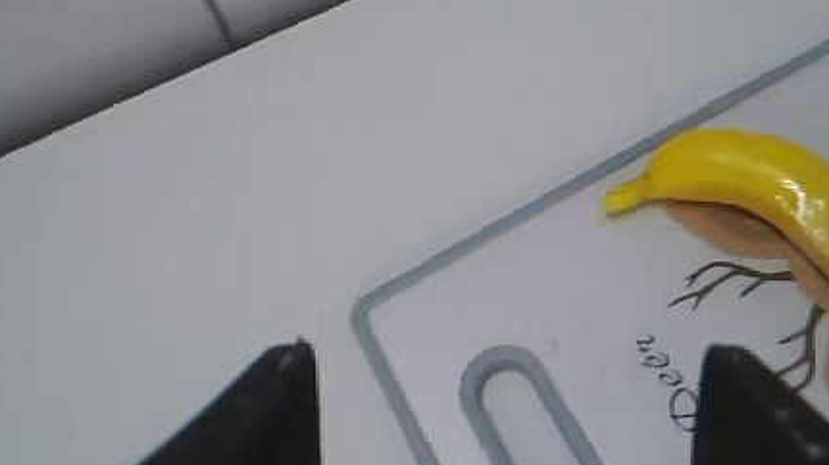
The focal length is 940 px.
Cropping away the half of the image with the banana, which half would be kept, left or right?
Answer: left
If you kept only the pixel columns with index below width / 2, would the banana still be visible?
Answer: no
